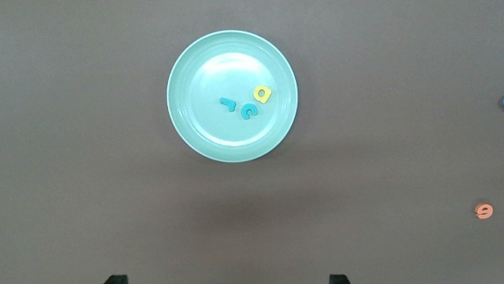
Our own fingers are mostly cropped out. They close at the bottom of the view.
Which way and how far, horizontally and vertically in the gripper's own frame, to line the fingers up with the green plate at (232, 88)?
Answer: left: 2.0 centimeters; up: 13.0 centimeters
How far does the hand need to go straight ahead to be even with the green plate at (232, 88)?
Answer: 37.5 centimeters
